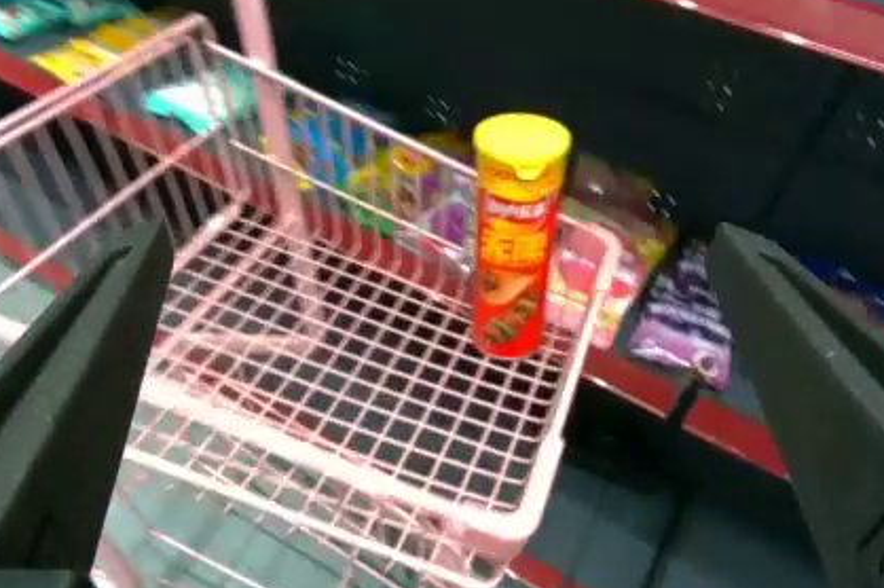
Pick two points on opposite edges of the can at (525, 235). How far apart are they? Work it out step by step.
Actual size ≈ 6.2 cm
Endpoints: (476, 235), (557, 235)
Size in pixels = 557 − 476 = 81 px
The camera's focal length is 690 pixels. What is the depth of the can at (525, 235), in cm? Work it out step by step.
Depth = focal length × actual size ÷ size in pixels = 690 × 6.2 ÷ 81 = 52.8 cm
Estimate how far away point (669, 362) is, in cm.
76.6
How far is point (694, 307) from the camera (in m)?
0.83
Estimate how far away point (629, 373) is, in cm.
77.9
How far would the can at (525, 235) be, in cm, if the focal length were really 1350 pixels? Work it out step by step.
Depth = focal length × actual size ÷ size in pixels = 1350 × 6.2 ÷ 81 = 103.3 cm
